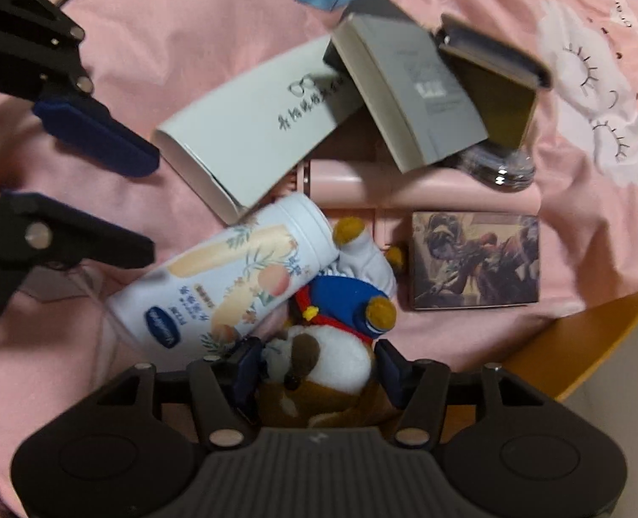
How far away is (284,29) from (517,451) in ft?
0.857

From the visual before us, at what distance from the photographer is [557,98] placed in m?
0.207

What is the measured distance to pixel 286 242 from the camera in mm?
142

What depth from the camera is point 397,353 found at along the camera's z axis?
11.3cm

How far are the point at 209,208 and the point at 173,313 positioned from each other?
0.183ft

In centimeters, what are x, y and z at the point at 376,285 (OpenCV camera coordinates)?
(2.8, 1.3, 15.6)

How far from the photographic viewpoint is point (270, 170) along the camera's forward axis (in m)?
0.147

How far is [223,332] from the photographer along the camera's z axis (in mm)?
131

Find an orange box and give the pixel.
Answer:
[579,346]

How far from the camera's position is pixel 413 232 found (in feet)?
0.575

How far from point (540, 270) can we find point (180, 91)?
0.824 feet

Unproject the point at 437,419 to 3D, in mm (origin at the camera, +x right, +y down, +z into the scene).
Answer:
(26, 35, 61)

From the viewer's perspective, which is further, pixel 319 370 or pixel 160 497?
pixel 319 370

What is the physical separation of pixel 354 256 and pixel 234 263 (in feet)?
0.187

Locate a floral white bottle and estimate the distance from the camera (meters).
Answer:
[224, 283], 0.131 meters

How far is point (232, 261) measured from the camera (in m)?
0.134

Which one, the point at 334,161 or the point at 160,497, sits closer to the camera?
the point at 160,497

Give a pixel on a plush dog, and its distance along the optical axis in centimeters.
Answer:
(326,359), 11.0 centimeters

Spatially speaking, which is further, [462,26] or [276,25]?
[276,25]

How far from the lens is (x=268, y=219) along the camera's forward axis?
14.5 centimetres
